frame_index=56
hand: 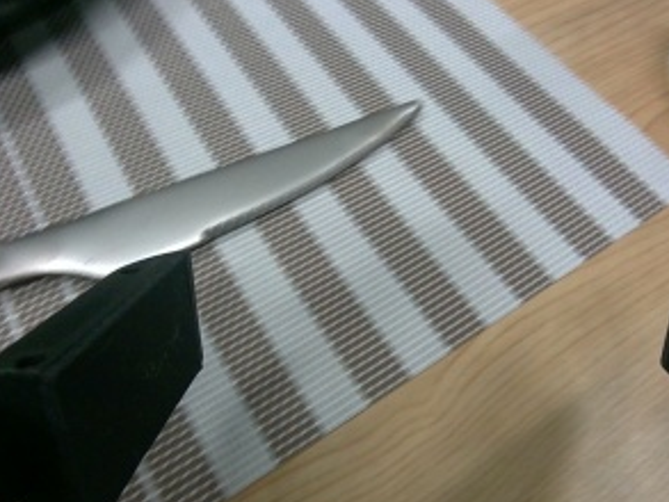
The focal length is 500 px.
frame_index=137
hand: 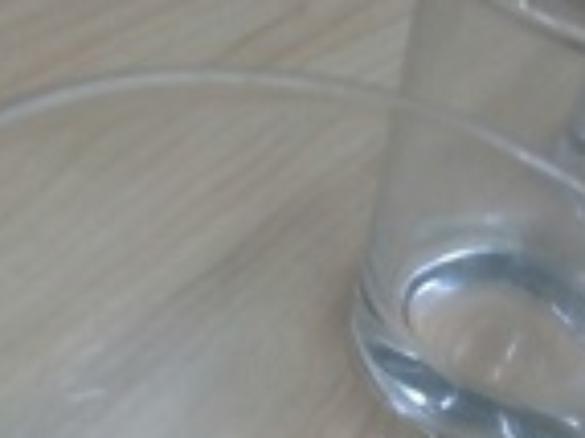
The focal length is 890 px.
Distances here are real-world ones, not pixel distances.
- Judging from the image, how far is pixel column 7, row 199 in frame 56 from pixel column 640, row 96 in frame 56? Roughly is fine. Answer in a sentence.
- I get 0.19 metres.
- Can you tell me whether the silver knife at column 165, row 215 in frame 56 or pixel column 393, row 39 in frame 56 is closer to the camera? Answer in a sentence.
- The silver knife at column 165, row 215 in frame 56 sits closer.
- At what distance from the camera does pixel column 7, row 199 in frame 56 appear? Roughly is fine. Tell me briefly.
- Estimated at 0.14 metres.
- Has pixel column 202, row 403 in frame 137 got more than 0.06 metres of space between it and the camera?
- Yes
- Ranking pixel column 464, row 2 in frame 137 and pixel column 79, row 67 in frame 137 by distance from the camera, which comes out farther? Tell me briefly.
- Pixel column 79, row 67 in frame 137.
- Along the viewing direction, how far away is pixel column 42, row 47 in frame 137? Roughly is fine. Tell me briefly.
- 0.27 metres from the camera.
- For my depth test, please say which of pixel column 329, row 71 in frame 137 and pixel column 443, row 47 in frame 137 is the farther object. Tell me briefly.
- Looks like pixel column 329, row 71 in frame 137.
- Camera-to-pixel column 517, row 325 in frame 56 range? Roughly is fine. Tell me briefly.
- Depth: 0.12 metres.
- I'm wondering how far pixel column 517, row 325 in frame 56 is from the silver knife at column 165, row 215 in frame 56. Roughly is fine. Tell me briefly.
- Estimated: 0.09 metres.
